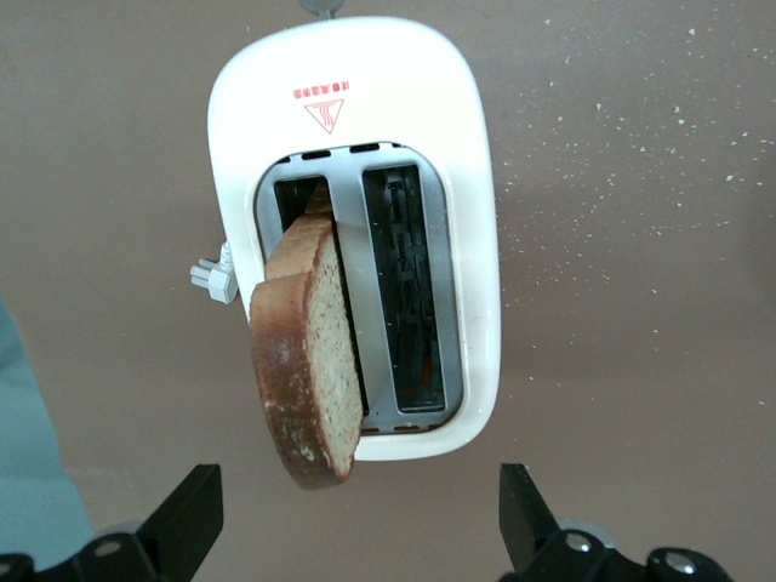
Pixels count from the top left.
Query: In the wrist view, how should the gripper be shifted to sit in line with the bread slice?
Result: The end effector points straight at the bread slice after shifting 20 millimetres left and 38 millimetres up.
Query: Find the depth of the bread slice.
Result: Seen from the camera, the bread slice lies at a depth of 164 millimetres.
